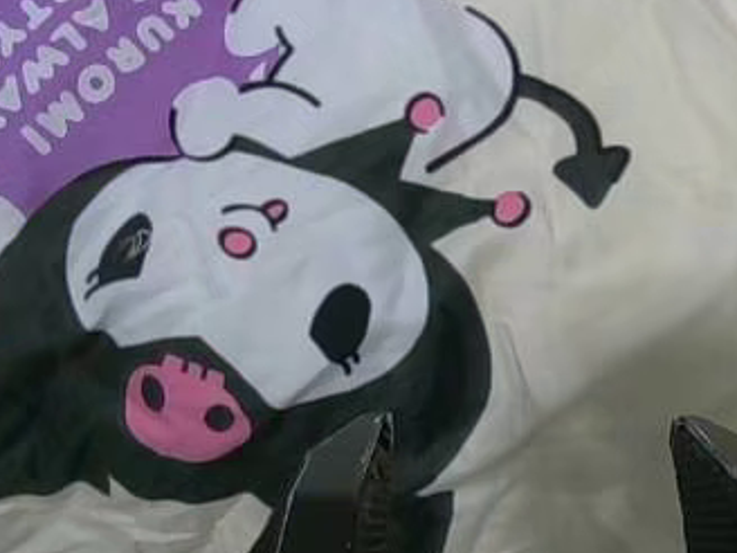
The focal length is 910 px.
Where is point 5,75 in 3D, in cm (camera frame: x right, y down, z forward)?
(-9.9, -5.5, 27.2)

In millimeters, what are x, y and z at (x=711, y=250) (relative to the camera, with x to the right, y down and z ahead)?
(93, -7, 243)

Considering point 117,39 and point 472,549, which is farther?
point 472,549

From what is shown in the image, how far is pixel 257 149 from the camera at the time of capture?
10.41 inches

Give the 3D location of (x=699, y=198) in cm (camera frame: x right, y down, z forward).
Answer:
(9.0, -2.1, 24.4)

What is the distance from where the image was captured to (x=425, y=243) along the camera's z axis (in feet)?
0.84

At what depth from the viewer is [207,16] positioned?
0.894 ft

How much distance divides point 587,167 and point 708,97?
0.04 meters

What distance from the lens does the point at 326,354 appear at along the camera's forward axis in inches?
10.19

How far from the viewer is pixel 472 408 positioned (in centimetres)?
26.3

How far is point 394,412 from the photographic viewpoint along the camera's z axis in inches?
10.43

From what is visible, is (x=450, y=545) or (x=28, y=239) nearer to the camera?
(x=28, y=239)

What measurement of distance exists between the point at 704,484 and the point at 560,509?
215mm

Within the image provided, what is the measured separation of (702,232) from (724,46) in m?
0.05

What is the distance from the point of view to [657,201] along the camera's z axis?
24.6cm

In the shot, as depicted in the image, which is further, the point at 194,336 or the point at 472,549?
the point at 472,549

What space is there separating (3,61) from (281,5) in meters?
0.08

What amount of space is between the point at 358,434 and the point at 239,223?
0.17m

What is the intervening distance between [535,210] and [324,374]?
0.244 feet

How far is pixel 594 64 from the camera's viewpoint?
256mm

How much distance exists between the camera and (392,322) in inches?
10.00
